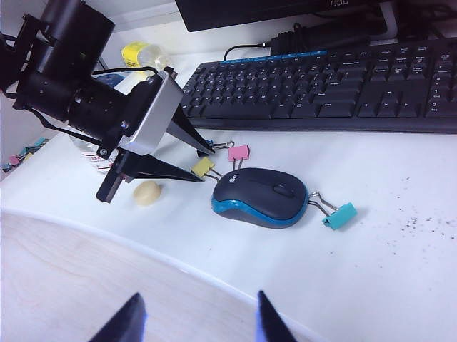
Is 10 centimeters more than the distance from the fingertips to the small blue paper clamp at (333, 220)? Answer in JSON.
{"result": false}
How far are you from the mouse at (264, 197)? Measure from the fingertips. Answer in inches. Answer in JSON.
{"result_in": 8}
